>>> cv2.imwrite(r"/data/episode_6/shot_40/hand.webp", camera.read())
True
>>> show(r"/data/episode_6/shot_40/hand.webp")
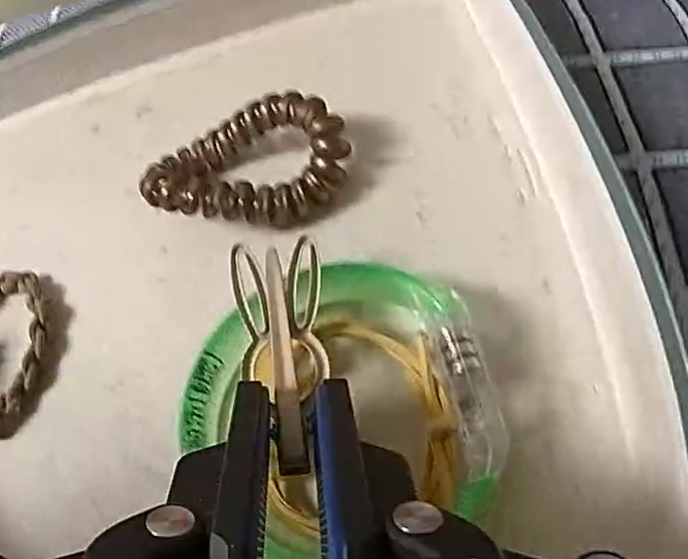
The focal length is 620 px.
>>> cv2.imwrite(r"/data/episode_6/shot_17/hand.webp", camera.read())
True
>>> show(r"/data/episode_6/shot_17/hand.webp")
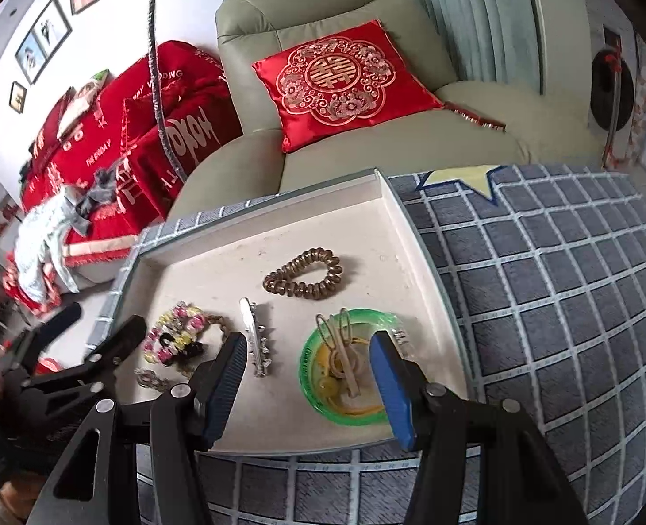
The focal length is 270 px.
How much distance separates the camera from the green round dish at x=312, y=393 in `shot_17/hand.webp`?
6.0 inches
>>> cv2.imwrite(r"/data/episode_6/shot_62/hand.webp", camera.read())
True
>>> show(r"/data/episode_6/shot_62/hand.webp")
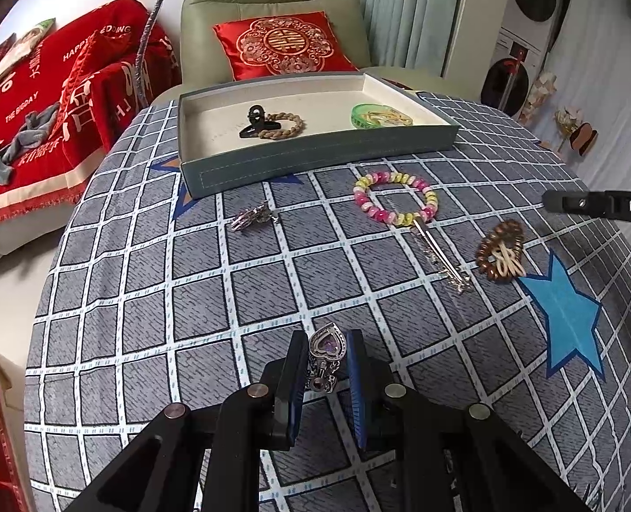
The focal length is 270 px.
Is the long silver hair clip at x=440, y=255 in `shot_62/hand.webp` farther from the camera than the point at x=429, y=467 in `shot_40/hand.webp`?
Yes
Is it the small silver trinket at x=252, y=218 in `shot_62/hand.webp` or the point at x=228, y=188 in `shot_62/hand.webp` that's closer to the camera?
The small silver trinket at x=252, y=218 in `shot_62/hand.webp`
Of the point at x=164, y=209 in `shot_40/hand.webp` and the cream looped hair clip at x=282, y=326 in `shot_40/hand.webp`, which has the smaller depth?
The cream looped hair clip at x=282, y=326 in `shot_40/hand.webp`
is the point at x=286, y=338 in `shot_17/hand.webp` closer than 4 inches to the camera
No
